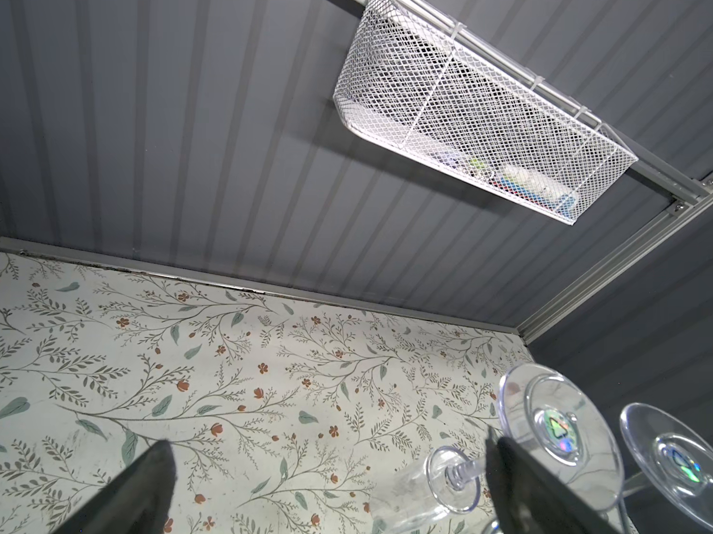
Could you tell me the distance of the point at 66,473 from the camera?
31.4 cm

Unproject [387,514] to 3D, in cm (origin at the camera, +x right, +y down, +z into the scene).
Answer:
(4.1, 32.2, 44.4)

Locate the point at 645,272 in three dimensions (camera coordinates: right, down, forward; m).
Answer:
(0.641, 0.013, 0.770)

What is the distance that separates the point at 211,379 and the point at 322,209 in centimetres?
30.8

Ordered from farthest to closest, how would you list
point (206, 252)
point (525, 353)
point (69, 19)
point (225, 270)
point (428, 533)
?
1. point (525, 353)
2. point (225, 270)
3. point (206, 252)
4. point (428, 533)
5. point (69, 19)

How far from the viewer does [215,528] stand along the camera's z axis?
0.346m

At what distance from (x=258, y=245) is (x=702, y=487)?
562 millimetres

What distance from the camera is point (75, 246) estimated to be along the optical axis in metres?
0.499

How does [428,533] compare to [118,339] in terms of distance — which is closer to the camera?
[118,339]

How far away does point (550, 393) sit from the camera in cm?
20.2

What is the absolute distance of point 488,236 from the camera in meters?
0.687

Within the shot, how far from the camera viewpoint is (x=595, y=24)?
0.447 m

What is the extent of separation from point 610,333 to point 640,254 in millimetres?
180

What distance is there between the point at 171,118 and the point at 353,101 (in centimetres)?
24.9

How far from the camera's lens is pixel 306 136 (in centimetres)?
46.5

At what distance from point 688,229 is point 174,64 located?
982mm

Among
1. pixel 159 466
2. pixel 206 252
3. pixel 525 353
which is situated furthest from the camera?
pixel 525 353

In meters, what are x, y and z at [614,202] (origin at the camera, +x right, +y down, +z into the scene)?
(0.514, -0.120, 0.691)

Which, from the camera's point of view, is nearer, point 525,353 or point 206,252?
point 206,252

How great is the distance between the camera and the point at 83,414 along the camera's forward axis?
13.85 inches

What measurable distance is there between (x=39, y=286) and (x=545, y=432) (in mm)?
604

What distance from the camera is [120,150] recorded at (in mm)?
417

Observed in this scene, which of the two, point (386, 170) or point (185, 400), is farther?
point (386, 170)
